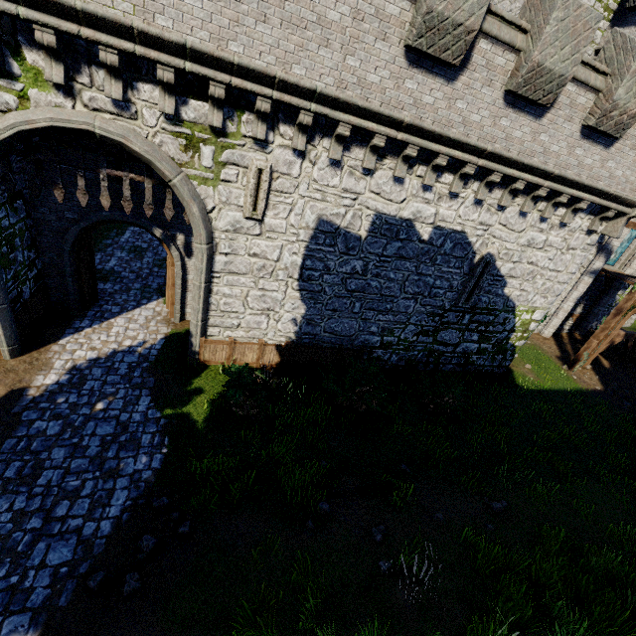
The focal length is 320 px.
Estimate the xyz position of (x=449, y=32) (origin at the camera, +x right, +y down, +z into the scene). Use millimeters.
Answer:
(2808, -6093, 6781)

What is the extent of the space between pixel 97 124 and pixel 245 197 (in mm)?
3348

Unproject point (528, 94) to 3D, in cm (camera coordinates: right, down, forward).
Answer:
(530, -562, 802)

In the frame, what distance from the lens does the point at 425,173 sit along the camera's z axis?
364 inches

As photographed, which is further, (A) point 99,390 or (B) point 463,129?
(A) point 99,390

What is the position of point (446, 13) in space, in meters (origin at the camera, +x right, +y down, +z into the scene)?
(2.64, -6.25, 6.52)

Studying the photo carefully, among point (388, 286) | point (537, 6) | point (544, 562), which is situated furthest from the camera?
point (388, 286)

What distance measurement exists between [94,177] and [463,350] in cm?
1503

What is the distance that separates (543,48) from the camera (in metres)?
7.30

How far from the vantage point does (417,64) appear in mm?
7336

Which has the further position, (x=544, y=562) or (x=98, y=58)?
(x=544, y=562)

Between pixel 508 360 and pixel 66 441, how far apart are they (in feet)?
56.0

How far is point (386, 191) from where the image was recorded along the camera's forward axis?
9312 millimetres

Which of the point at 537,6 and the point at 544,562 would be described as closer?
the point at 544,562

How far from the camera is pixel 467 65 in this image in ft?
24.9

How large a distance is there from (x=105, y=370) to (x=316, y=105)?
9.41 m

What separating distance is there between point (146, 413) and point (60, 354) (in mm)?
3646

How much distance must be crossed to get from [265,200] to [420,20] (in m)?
5.01

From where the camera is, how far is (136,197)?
10.1m

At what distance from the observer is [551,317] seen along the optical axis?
67.6 ft

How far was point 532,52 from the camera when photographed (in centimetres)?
740

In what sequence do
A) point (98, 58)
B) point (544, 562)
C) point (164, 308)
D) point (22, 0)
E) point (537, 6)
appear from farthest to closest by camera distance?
point (164, 308), point (537, 6), point (544, 562), point (98, 58), point (22, 0)

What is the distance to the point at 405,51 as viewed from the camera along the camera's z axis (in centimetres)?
714
